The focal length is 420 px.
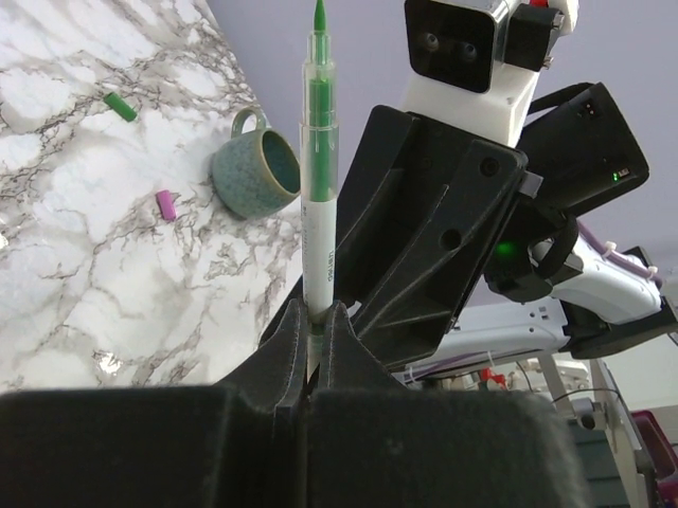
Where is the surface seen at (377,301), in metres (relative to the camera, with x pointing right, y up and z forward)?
(0.014, -0.016, 0.159)

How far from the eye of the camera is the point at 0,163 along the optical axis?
1.016ft

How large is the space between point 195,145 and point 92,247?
0.697ft

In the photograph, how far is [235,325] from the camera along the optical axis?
1.577ft

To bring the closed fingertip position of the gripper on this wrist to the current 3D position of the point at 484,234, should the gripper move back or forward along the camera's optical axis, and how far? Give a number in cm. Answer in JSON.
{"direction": "forward", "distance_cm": 2.7}

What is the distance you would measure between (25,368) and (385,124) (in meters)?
0.29

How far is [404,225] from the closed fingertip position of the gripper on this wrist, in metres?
0.07

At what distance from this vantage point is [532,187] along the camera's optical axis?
0.584 feet

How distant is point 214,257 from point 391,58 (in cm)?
44.8

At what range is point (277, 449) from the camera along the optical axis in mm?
54

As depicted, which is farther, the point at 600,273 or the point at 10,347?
the point at 600,273

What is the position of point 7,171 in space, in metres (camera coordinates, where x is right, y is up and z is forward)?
(-0.254, 0.066, 0.312)

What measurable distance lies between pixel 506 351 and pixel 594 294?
0.16m

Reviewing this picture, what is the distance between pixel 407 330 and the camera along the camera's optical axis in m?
0.20

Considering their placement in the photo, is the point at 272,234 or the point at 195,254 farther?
the point at 272,234

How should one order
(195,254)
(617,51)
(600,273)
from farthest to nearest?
(617,51) → (195,254) → (600,273)

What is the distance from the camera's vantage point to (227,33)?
0.71 meters

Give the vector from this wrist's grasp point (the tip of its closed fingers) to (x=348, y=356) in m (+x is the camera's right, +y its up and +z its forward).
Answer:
(0.008, -0.003, -0.057)

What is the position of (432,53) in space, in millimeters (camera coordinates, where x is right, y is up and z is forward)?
(39, 87, 175)

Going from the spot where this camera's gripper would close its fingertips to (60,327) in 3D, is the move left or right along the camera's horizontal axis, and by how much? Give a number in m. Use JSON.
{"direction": "left", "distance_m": 0.206}

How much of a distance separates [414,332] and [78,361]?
0.27m

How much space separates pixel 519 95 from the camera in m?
0.17

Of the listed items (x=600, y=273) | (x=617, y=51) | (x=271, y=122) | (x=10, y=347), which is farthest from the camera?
(x=271, y=122)

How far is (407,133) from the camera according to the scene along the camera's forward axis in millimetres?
179

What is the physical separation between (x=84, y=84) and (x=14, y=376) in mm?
279

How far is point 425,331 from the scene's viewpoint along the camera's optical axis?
200mm

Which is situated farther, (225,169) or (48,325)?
(225,169)
